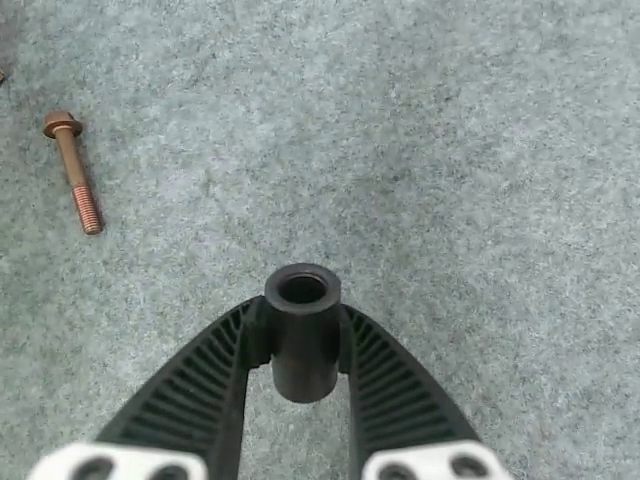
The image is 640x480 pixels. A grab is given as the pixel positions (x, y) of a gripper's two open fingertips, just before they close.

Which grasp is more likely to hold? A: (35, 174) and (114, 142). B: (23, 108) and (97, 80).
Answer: A

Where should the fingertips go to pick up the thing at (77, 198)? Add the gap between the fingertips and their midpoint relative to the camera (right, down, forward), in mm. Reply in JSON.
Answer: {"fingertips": [[54, 183], [105, 167]], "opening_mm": 32, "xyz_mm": [-147, -38, 267]}

